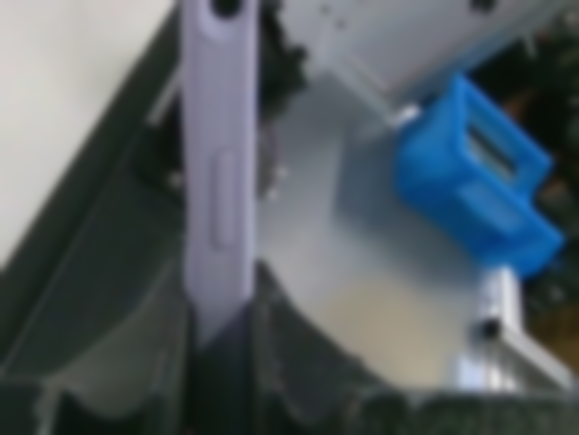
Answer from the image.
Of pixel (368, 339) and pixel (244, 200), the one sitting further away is pixel (368, 339).
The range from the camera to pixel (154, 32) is 25.2 inches.
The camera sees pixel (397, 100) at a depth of 35.5 inches.
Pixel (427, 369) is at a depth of 28.2 inches.
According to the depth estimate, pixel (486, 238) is 33.7 inches from the camera.
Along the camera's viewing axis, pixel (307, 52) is 19.8 inches out.
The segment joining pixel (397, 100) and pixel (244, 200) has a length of 32.4 inches.
